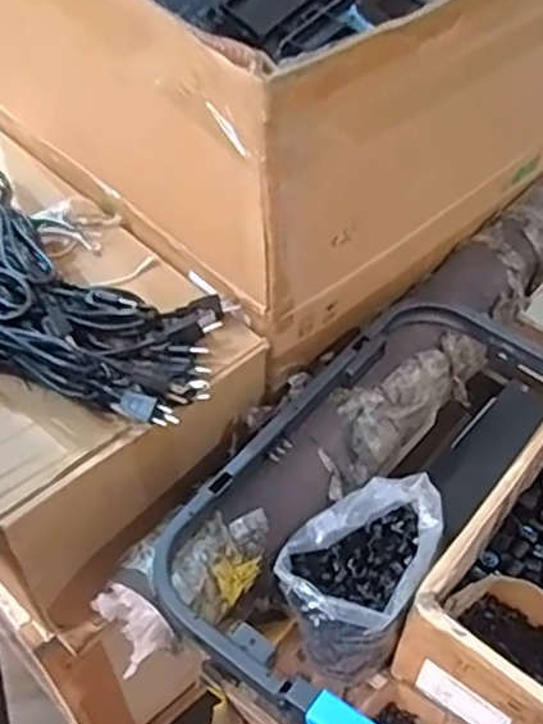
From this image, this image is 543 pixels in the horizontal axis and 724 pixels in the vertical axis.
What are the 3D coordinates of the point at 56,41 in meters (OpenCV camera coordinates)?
(-0.230, -0.343, 0.938)

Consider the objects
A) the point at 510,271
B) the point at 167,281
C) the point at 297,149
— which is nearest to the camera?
the point at 297,149

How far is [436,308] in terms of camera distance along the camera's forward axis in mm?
907

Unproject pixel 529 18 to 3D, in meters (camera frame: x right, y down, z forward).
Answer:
(0.275, -0.360, 0.880)

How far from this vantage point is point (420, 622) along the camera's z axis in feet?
2.458

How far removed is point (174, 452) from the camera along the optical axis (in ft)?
2.782

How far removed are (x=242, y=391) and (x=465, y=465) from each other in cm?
49.3

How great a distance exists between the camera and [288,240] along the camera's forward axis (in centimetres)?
78.9

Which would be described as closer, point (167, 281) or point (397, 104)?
point (397, 104)

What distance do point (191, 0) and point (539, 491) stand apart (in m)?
0.670

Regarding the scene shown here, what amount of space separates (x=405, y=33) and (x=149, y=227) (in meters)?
0.377

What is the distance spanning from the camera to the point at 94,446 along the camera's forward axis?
77.6 cm

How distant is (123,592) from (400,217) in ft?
1.635

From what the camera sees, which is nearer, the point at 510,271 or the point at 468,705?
the point at 468,705

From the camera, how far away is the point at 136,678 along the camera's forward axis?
130.2cm

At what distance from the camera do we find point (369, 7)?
889mm

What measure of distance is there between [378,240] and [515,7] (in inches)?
10.49

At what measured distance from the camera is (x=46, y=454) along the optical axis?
77.4 cm

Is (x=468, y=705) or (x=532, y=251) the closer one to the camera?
(x=468, y=705)

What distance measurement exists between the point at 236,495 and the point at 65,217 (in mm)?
399

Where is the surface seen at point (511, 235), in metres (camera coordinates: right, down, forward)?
(0.321, -0.166, 1.073)

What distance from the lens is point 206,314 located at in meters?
0.837

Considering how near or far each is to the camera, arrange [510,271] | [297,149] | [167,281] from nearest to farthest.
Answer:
[297,149], [167,281], [510,271]
